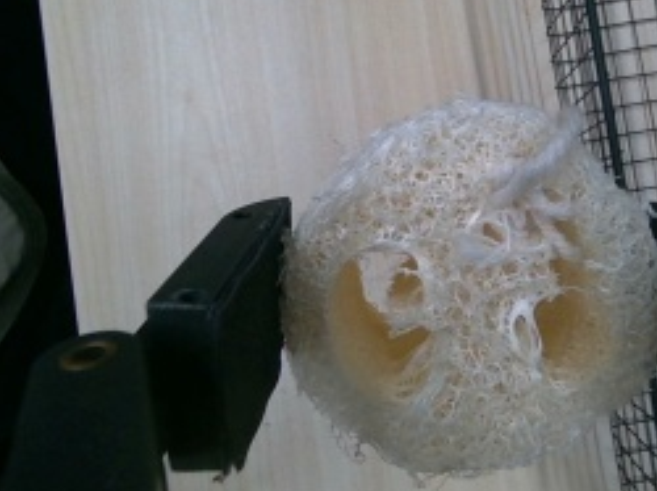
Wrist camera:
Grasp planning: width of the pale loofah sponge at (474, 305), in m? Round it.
~0.05 m.
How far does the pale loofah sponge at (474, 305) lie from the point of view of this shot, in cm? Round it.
~7 cm.
